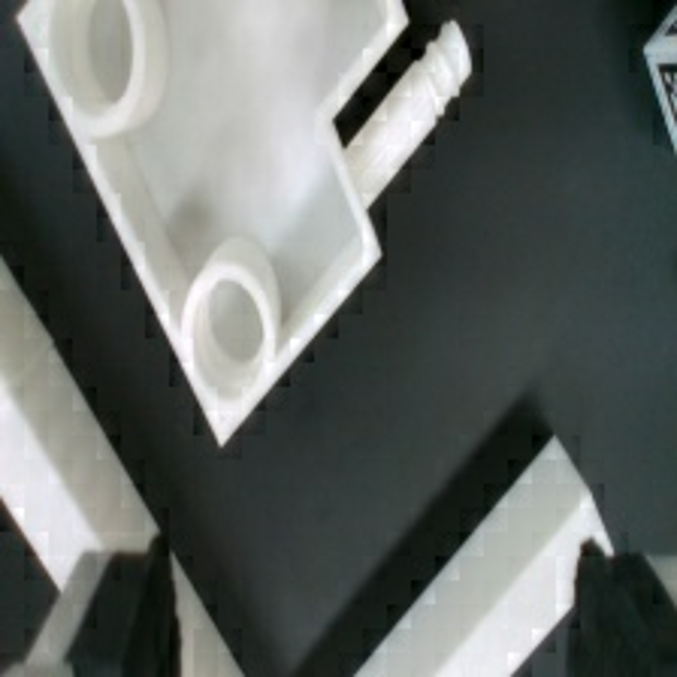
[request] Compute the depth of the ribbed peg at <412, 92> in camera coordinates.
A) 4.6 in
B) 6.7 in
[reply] B
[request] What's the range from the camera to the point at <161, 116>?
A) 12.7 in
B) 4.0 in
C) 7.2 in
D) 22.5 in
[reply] C
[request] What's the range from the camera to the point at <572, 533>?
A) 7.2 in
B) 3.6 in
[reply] A
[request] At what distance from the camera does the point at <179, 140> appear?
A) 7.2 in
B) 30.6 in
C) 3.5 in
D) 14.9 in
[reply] A
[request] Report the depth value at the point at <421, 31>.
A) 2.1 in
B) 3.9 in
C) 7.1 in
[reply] C
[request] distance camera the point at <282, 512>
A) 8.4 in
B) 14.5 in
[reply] A
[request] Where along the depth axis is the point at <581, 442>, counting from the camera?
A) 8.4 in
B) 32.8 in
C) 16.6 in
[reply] A
